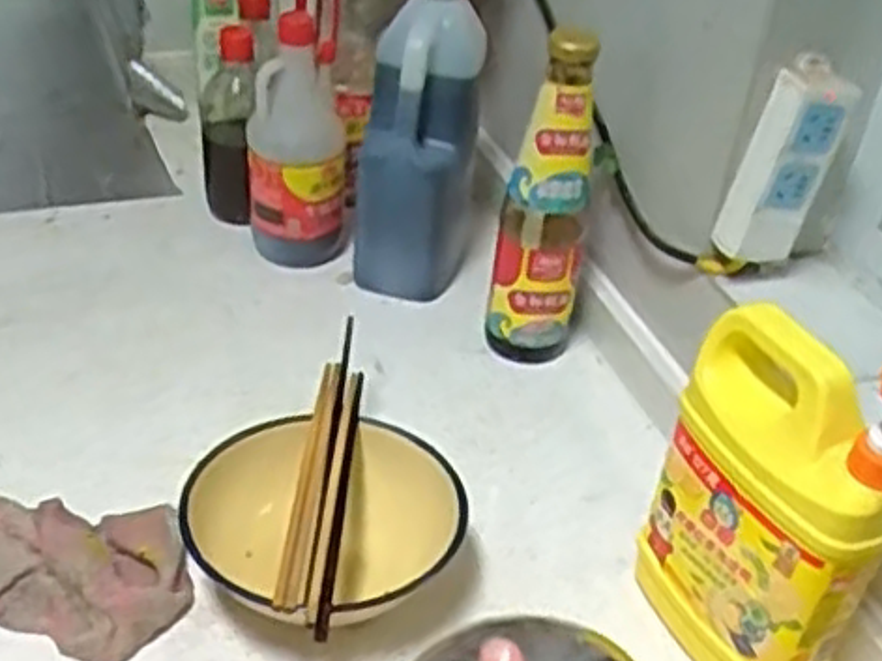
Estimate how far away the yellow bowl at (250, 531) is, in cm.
69.8
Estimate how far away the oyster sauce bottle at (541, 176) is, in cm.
85.2
